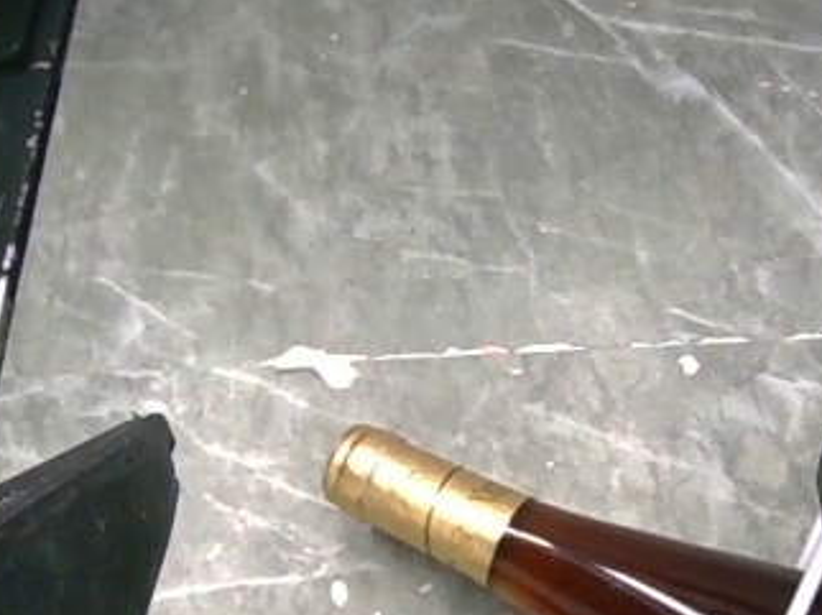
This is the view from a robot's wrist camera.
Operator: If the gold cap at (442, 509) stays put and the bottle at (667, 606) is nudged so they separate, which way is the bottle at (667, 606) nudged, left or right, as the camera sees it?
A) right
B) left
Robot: A
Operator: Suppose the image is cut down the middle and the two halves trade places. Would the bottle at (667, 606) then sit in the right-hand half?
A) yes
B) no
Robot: B
